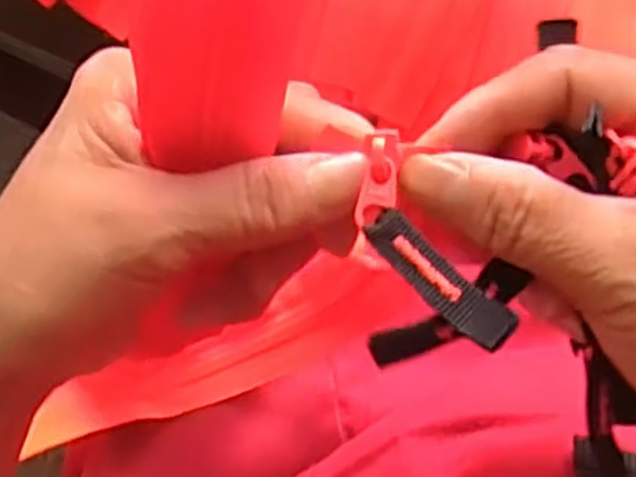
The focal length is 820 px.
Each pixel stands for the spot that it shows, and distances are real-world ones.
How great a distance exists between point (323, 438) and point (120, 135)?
170 millimetres

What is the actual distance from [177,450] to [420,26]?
0.210m

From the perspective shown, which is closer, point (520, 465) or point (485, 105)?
point (485, 105)

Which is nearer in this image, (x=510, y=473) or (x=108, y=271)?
(x=108, y=271)

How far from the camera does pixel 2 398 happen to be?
0.757 feet

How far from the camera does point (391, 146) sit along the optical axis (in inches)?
8.36

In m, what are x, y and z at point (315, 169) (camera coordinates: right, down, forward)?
(-0.001, -0.018, 0.211)

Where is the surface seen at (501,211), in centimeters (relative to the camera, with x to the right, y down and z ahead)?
(4.5, -0.6, 19.9)

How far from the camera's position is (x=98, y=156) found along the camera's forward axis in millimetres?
210

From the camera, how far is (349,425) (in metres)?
0.332

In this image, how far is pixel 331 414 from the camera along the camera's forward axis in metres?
0.335

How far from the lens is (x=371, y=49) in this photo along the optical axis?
1.178ft

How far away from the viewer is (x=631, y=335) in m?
0.194

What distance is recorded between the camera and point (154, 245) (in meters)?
0.197

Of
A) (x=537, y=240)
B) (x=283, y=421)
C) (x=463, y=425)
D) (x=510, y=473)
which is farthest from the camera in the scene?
(x=283, y=421)

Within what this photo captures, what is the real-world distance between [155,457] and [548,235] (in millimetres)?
224

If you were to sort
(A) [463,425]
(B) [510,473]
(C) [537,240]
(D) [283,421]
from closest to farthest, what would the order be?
(C) [537,240] < (B) [510,473] < (A) [463,425] < (D) [283,421]

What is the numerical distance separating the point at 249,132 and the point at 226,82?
0.054ft

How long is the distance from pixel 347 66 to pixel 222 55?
17.1 cm

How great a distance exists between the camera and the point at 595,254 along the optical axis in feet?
0.629

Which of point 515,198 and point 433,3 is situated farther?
point 433,3

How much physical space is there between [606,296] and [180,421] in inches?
8.41

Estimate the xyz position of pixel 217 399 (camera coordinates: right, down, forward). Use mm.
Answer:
(-42, 67, 346)
